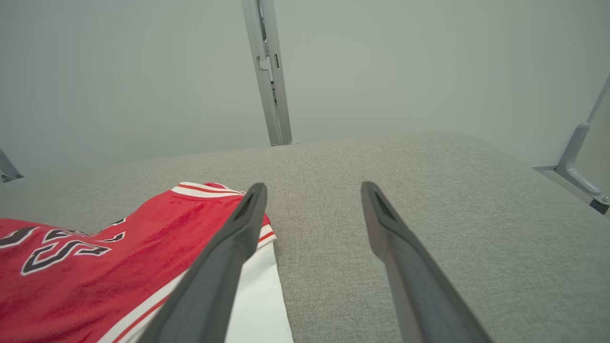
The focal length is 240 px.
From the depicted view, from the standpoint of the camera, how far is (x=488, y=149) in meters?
0.39

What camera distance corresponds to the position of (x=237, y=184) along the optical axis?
1.115 ft

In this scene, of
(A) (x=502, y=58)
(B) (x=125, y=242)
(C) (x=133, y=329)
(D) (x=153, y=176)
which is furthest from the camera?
(A) (x=502, y=58)

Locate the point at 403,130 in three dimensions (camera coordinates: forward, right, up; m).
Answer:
(0.751, 0.318, 0.129)

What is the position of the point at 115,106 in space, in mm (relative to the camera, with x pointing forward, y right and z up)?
(710, -583, 197)

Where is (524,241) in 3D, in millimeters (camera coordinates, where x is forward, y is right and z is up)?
(222, 216, -70)

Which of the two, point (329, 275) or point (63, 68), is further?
point (63, 68)

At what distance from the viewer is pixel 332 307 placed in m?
0.19

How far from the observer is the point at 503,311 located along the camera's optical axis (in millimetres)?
172

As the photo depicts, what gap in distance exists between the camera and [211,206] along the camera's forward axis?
24.6cm

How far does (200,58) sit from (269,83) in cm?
19.9

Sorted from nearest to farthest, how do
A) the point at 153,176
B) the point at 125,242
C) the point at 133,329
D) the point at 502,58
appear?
1. the point at 133,329
2. the point at 125,242
3. the point at 153,176
4. the point at 502,58

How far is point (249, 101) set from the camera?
705 mm

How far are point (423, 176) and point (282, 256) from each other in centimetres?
22.1

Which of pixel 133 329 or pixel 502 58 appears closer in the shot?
pixel 133 329

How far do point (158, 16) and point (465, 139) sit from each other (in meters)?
0.78

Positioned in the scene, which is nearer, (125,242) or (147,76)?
(125,242)

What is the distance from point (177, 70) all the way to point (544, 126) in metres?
1.14

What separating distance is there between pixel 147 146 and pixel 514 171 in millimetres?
946

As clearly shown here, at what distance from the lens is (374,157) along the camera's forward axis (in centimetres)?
38.5

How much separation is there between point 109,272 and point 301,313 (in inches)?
6.25

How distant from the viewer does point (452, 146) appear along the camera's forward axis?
15.79 inches

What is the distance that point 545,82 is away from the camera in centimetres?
65.3
